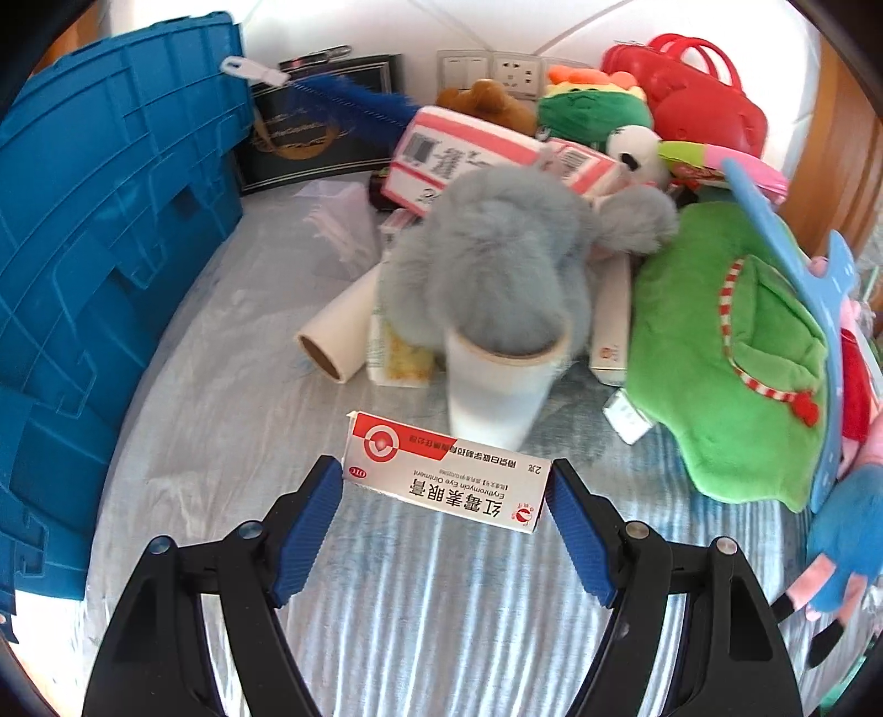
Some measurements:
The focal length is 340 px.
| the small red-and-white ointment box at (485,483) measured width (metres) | 0.025 |
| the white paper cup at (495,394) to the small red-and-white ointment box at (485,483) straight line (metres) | 0.036 |
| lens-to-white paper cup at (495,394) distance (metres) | 0.127 |
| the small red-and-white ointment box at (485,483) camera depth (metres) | 0.104 |
